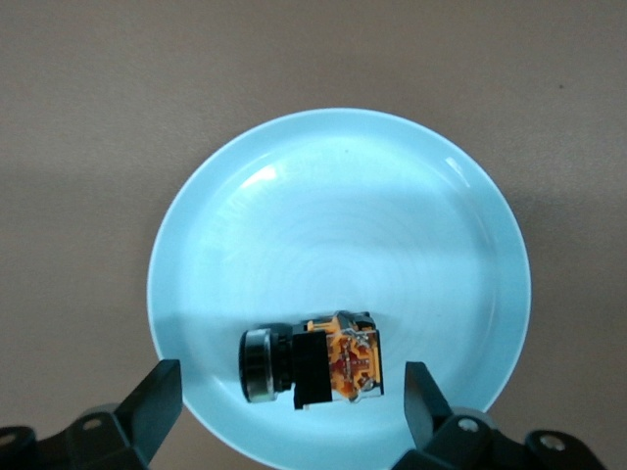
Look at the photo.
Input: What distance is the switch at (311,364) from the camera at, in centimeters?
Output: 18cm
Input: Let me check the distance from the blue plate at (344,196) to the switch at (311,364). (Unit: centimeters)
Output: 8cm
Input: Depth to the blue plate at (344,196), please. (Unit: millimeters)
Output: 190mm
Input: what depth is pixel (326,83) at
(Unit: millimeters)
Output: 189mm
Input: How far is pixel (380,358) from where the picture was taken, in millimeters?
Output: 186mm
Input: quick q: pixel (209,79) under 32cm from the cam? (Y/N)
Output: Y
